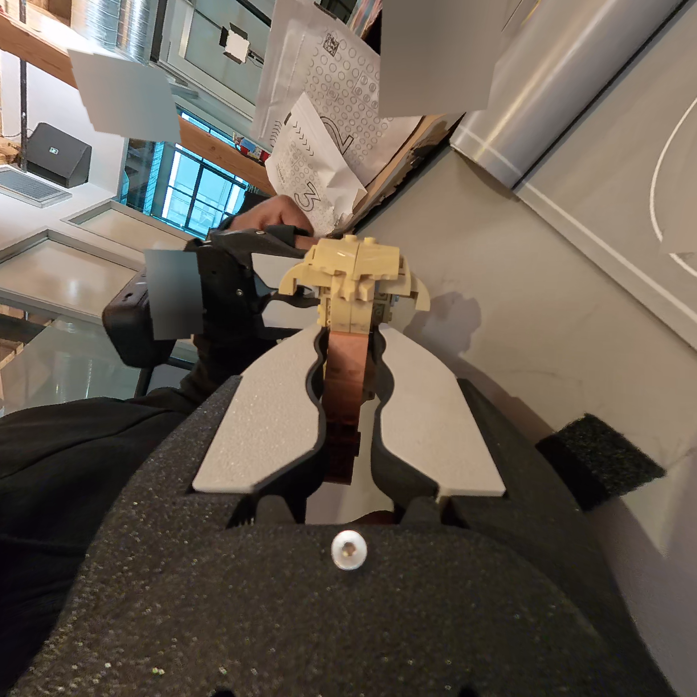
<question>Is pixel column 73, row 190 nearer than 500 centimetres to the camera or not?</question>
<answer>yes</answer>
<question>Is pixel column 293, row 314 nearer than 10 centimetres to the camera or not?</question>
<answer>no</answer>
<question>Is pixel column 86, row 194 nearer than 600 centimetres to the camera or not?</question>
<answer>yes</answer>
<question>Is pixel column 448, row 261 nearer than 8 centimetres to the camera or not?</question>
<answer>no</answer>
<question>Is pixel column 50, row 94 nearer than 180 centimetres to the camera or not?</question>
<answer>no</answer>
